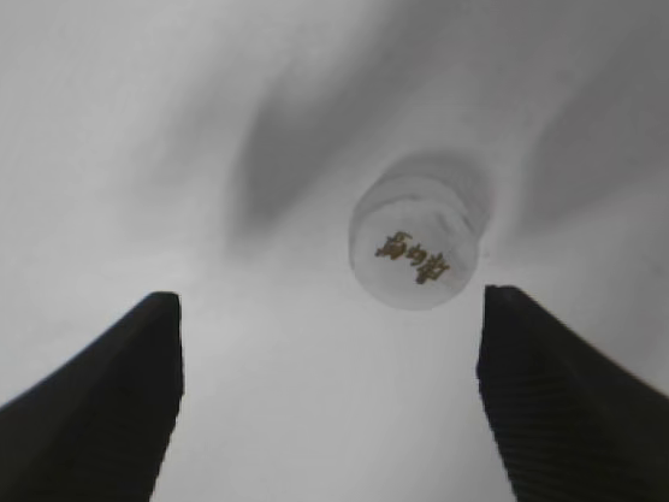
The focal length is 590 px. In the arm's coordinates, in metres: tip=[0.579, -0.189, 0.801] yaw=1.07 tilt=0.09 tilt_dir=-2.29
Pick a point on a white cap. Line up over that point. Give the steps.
White cap: pixel (416, 244)
Where the gripper would land: (339, 278)
Gap right in the picture ~ 0.016 m
Gap up in the picture ~ 0.018 m
Picture right, in the arm's axes = (cos(yaw), sin(yaw)) = (cos(1.07), sin(1.07)) = (0.480, 0.877)
Picture up, in the arm's axes = (-sin(yaw), cos(yaw)) = (-0.877, 0.480)
Move = gap right * picture right + gap up * picture up = 0.016 * (0.480, 0.877) + 0.018 * (-0.877, 0.480) = (-0.008, 0.023) m
New position = tip + move = (0.579, -0.189) + (-0.008, 0.023) = (0.571, -0.166) m
Distance to move = sqrt((-0.008)**2 + 0.023**2) = 0.024 m
Lined up to begin with (within 0.02 m)? 0.024 >= 0.02, so no
